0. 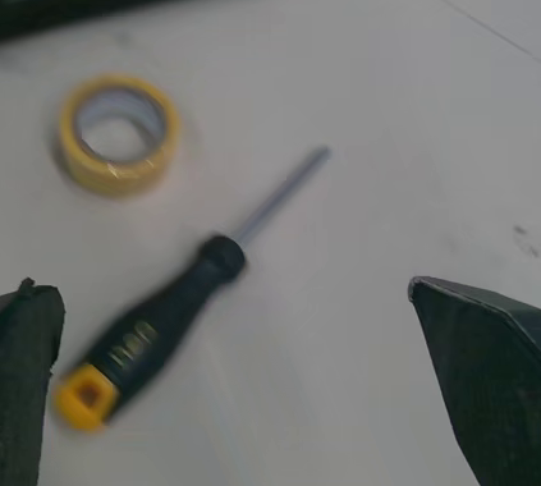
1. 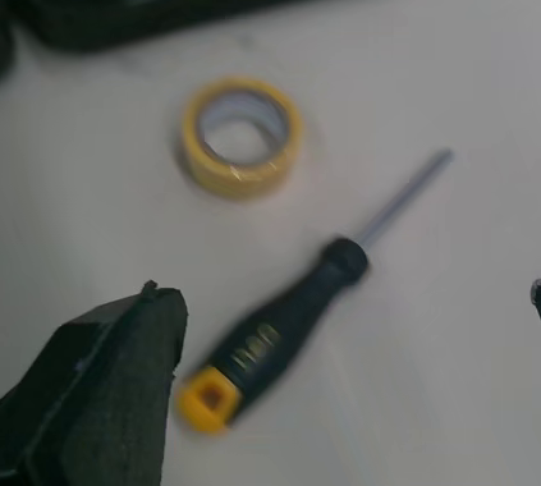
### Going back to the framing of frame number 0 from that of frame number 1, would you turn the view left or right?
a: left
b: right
b

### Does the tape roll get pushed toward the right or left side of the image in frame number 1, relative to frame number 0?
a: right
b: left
a

